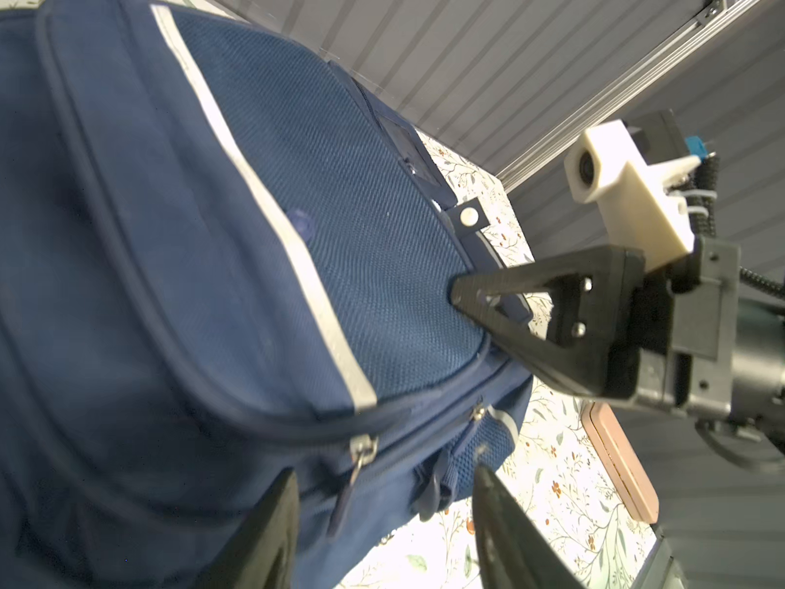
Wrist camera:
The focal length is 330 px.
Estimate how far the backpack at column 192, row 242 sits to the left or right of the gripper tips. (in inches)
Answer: left 2.6
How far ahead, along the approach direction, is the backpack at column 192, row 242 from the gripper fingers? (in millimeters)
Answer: 46
